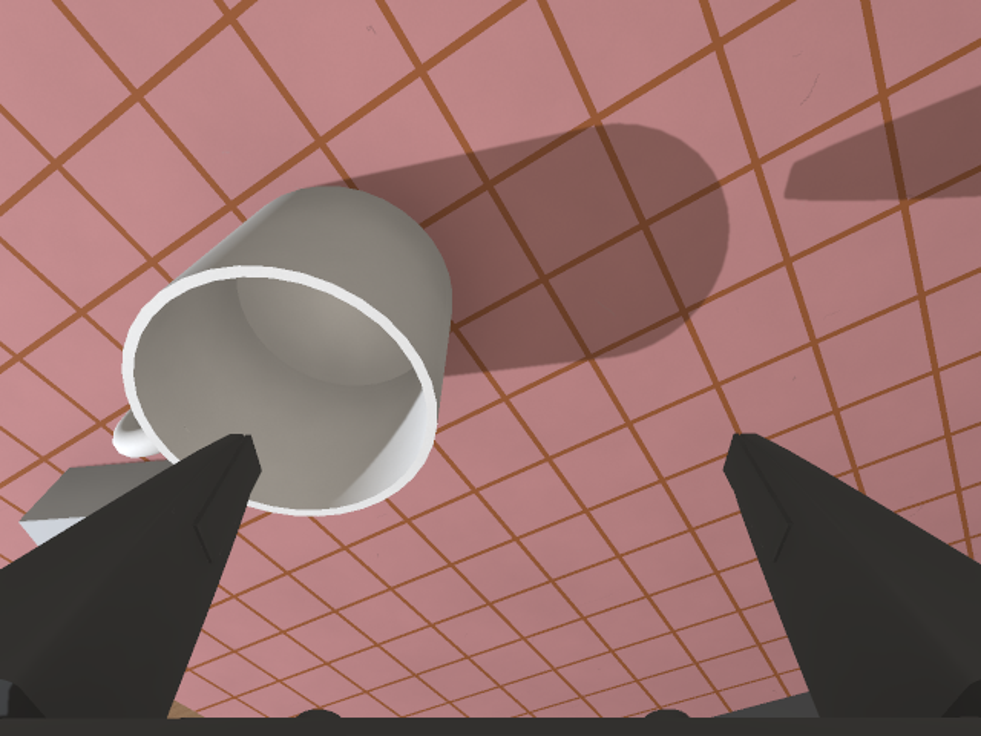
The mug sits 5.6 inches from the gripper's fingertips.
To be in line with the spot at x=78, y=407, the fingertips should slide 7.5 inches to the left.
The spot at x=580, y=695 sits 15.3 inches from the camera.
